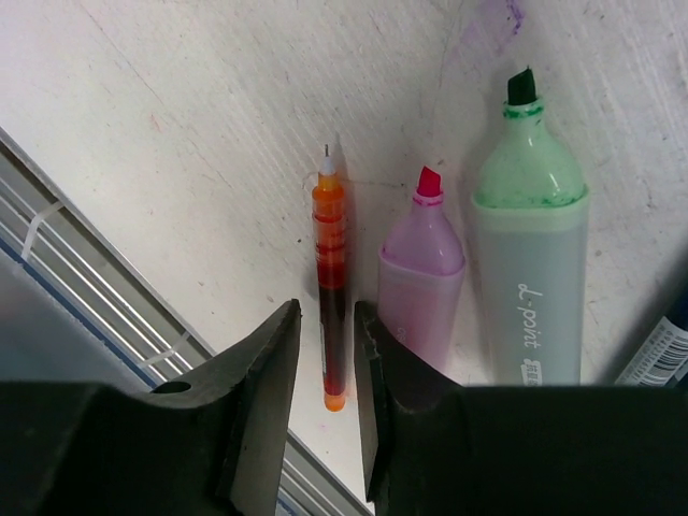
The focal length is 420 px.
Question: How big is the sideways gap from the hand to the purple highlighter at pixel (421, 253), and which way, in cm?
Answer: right 2.6

